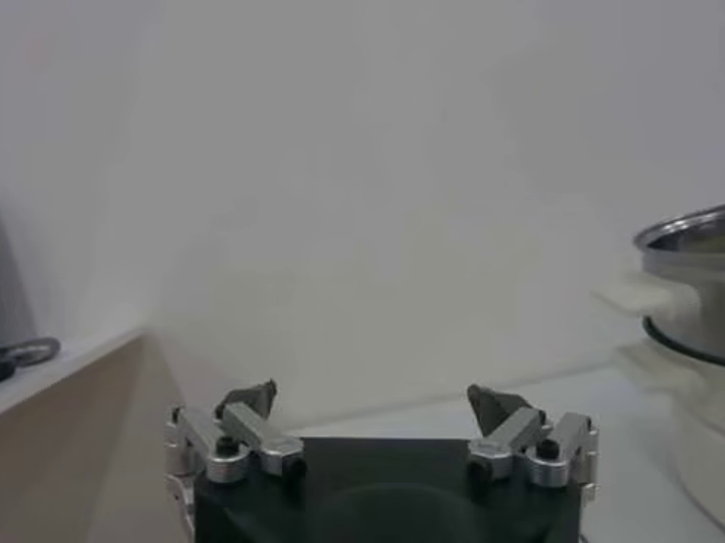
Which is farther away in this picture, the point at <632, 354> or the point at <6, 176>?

the point at <6, 176>

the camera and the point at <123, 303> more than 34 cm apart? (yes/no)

yes

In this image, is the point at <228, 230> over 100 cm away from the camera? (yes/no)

no

